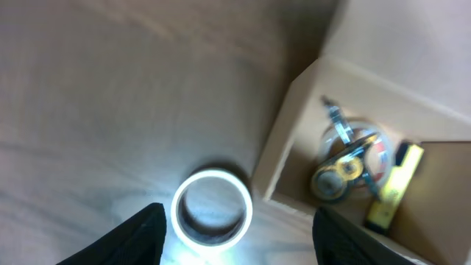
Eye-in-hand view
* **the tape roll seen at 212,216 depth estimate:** 29.3cm
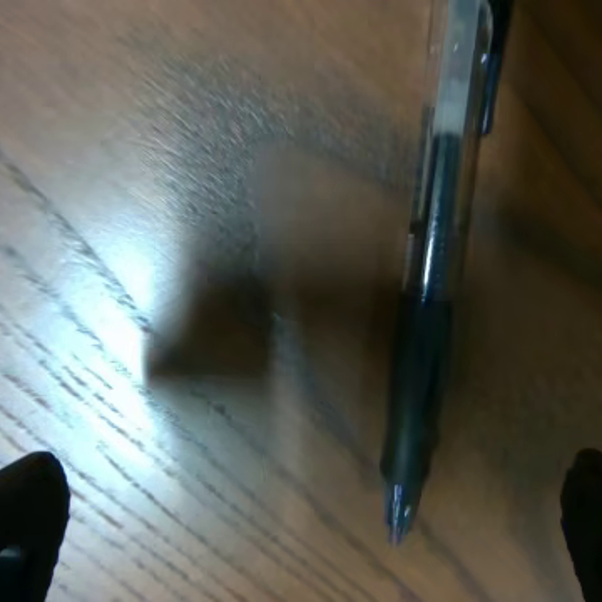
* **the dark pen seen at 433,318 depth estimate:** 11.2cm
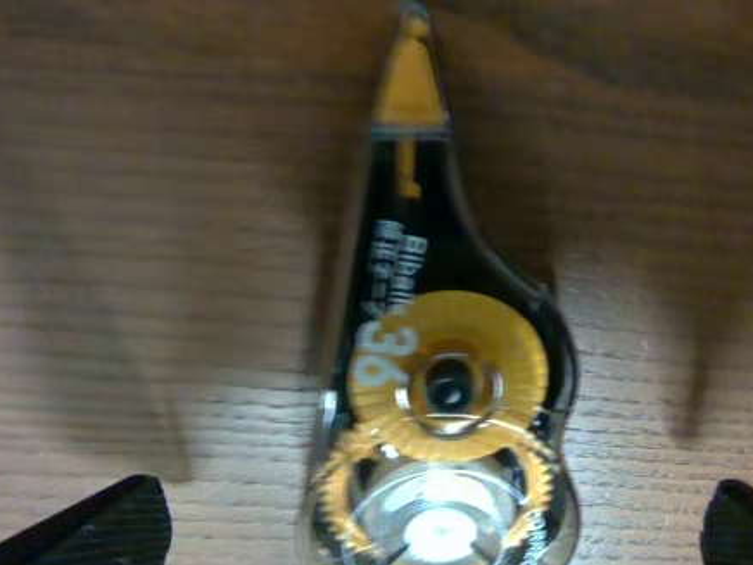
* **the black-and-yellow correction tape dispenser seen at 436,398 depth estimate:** 8.0cm
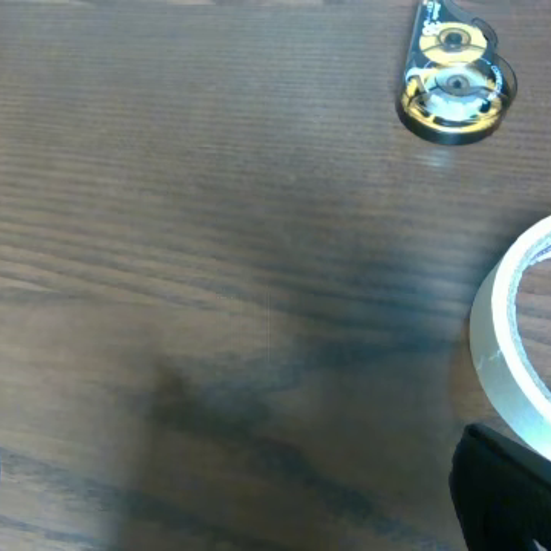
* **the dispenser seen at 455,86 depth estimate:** 21.3cm
